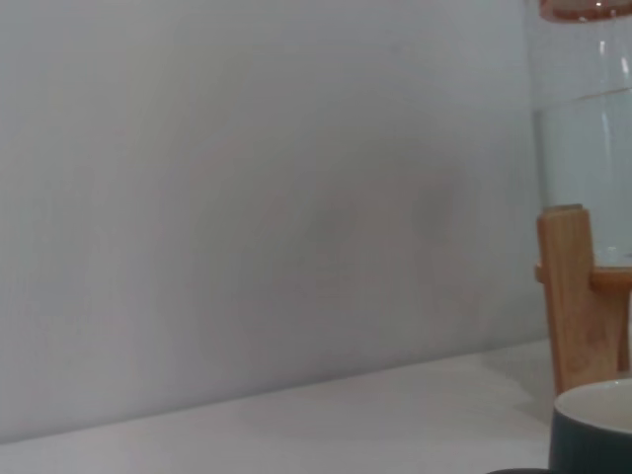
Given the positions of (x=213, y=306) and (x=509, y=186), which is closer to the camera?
(x=213, y=306)

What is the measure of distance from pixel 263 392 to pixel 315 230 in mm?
159

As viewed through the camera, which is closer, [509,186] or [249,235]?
[249,235]

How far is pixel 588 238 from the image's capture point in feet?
1.264

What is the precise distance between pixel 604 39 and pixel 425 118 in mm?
202

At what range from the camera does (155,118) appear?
1.703 ft

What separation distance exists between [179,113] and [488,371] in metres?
0.359

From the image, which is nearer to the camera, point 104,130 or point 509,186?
point 104,130

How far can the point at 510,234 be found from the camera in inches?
24.46

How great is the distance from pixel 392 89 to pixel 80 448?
0.411 metres

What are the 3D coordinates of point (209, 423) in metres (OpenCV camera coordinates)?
(-0.080, 0.148, 0.488)

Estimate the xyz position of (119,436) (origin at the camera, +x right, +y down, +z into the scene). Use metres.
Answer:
(-0.150, 0.156, 0.480)

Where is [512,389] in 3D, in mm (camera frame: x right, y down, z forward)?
(166, 123, 496)

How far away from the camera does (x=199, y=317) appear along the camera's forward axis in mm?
542

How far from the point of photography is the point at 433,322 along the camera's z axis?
60.5 cm

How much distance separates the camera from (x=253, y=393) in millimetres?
560

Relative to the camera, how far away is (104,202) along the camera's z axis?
51.3cm

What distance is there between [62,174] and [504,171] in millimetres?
417

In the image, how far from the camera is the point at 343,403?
50.4 centimetres

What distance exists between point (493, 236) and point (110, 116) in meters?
0.384

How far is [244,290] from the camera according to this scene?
21.68 inches
